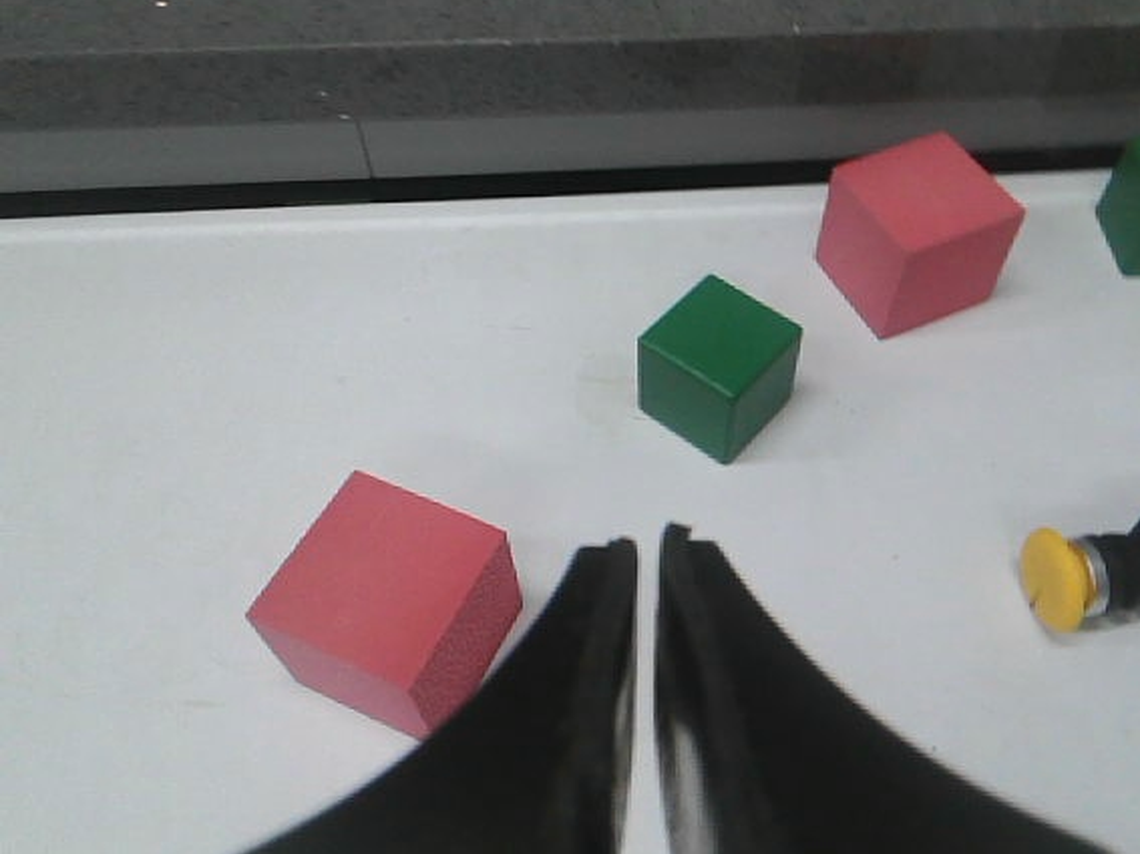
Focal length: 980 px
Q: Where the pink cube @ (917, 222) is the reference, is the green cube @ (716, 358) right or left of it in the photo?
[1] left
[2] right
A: 1
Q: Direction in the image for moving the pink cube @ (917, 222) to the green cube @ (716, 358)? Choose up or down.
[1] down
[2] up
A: 1
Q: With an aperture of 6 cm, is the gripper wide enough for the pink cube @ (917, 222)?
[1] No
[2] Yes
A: 1
